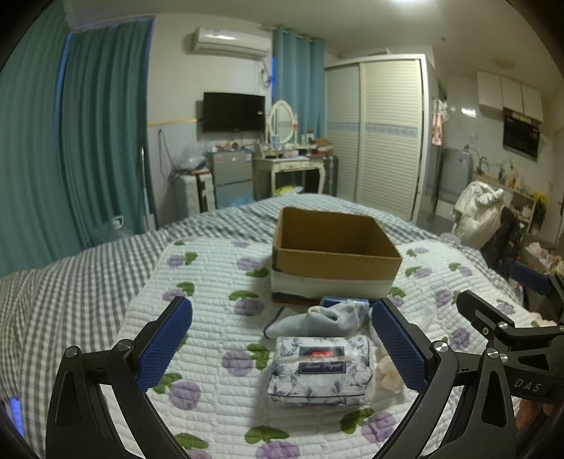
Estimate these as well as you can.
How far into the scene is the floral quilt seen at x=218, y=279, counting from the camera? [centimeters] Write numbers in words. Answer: Forty-one centimetres.
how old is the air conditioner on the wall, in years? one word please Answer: unknown
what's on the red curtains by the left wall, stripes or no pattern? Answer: the curtains are teal, not red, and plain
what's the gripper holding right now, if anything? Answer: nothing, it's open
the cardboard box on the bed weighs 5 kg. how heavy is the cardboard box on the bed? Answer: 5 kg
